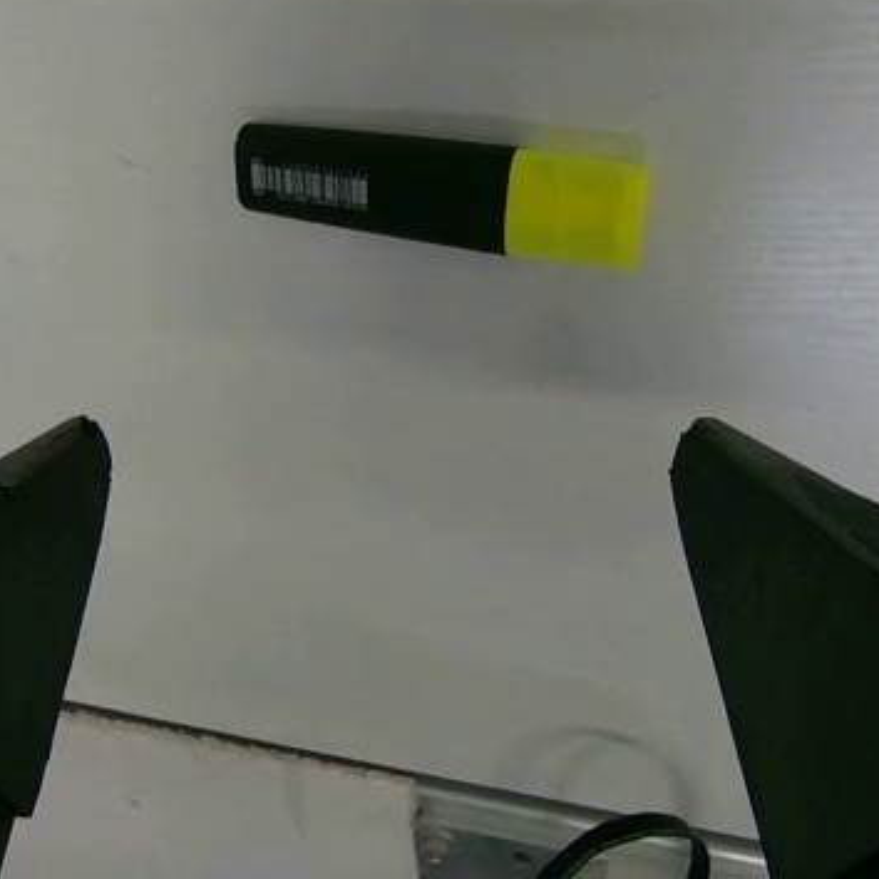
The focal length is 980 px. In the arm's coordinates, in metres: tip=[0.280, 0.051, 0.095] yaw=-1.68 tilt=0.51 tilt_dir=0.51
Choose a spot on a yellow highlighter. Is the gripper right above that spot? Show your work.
Yellow highlighter: pixel (492, 197)
Going straight down, the gripper lands at: (518, 219)
Gap right in the image ~ -0.007 m
Gap up in the image ~ 0.004 m
Image right, in the arm's axes = (cos(yaw), sin(yaw)) = (cos(-1.68), sin(-1.68)) = (-0.109, -0.994)
Image up, in the arm's axes = (-sin(yaw), cos(yaw)) = (0.994, -0.109)
Move = gap right * image right + gap up * image up = -0.007 * (-0.109, -0.994) + 0.004 * (0.994, -0.109) = (0.005, 0.007) m
New position = tip + move = (0.280, 0.051) + (0.005, 0.007) = (0.285, 0.058) m
Length of the move = sqrt(0.005**2 + 0.007**2) = 0.009 m
Lined up (within 0.02 m)? 0.009 < 0.02, so yes
